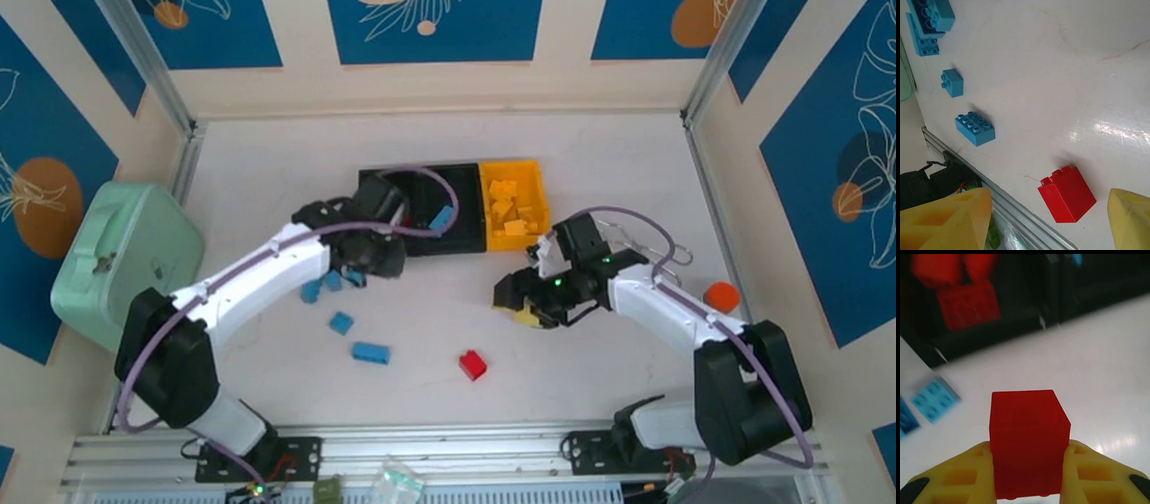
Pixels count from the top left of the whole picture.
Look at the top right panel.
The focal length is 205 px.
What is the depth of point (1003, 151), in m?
0.30
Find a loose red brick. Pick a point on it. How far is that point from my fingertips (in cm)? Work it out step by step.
Where the fingertips would meet: at (1049, 198), depth ≈ 9.4 cm
Loose red brick: at (1067, 194), depth ≈ 17.9 cm
Ahead = object depth - fingertip depth = 17.9 - 9.4 = 8.5 cm
Right of the fingertips ≈ 1.7 cm
Down from the fingertips ≈ 2.7 cm
Distance = sqrt(ahead^2 + right^2 + down^2) = sqrt(8.5^2 + 1.7^2 + 2.7^2) = 9.1 cm
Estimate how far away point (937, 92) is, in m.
0.43
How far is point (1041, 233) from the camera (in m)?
0.30
